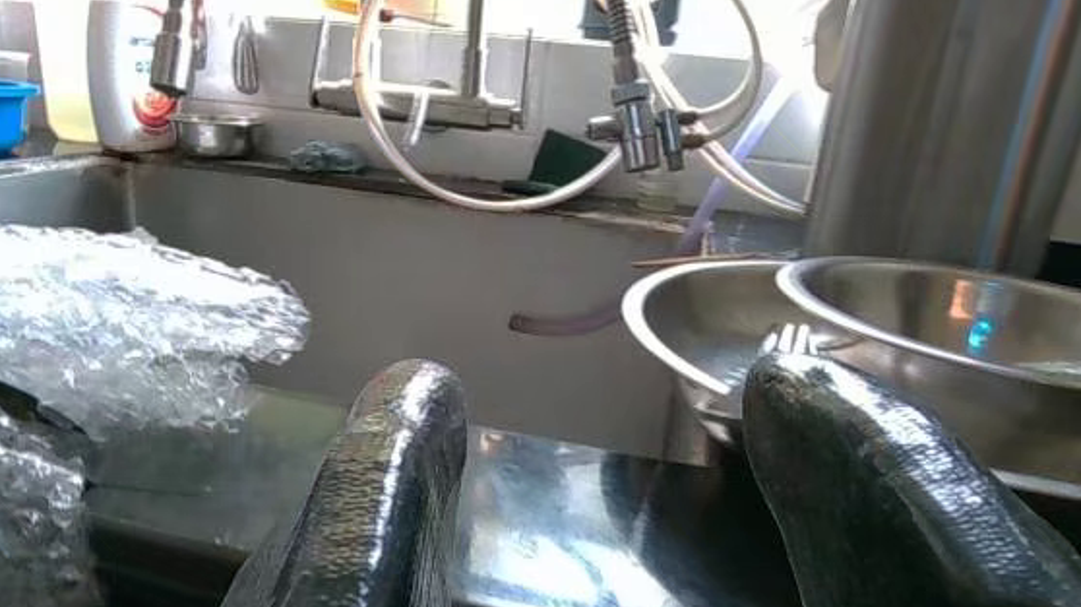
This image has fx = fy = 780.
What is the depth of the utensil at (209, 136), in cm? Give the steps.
True size ≈ 6.9 cm
Endpoints: (177, 136), (254, 136)
Size in the image = 254 − 177 = 77 px
Distance from the camera = focal length × true size / size in the image = 780 × 6.9 / 77 = 69.9 cm
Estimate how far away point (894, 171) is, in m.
0.364
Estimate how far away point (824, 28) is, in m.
0.467
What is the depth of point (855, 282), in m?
0.262
